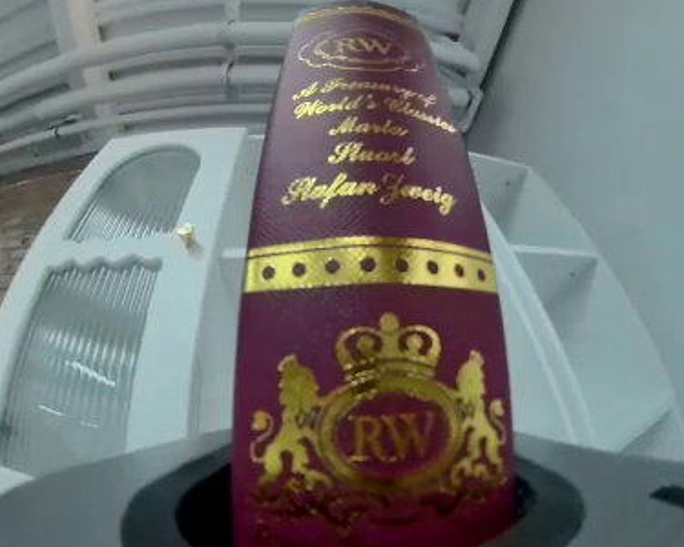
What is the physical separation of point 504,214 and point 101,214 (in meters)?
0.888

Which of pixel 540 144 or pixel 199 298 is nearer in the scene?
pixel 199 298

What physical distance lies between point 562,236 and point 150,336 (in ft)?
2.448

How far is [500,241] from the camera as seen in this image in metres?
0.393

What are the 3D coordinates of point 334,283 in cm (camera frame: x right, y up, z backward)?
(-0.2, -0.2, -6.3)

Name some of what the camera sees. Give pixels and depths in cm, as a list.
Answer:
- book [373,361]: 5.8 cm

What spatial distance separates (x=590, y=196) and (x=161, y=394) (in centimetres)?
115.0

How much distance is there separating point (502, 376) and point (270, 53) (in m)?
1.229

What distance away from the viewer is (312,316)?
0.201ft

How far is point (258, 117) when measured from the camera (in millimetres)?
1056

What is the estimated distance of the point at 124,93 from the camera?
821 mm

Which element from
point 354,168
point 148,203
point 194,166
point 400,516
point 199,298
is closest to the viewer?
point 400,516

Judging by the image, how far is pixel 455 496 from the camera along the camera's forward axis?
0.164ft

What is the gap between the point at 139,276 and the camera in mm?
275

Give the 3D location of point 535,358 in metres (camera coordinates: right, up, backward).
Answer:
(0.245, -0.107, -0.296)

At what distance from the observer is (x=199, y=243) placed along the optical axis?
304mm

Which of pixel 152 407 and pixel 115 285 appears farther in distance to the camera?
pixel 115 285

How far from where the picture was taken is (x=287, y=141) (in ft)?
0.253
